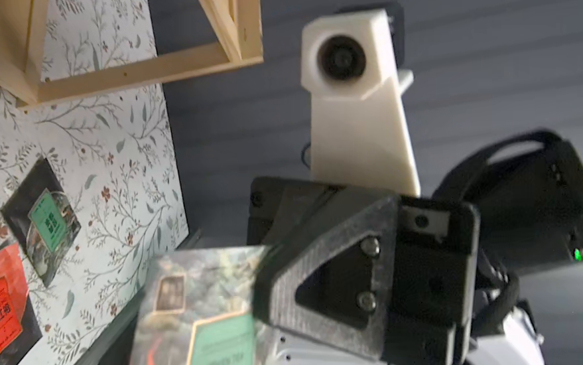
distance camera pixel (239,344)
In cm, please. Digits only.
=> 13.9
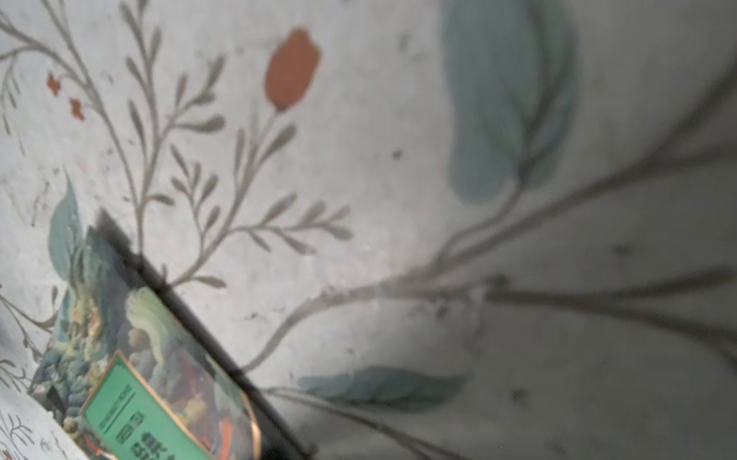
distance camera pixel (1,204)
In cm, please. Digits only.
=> 9.8
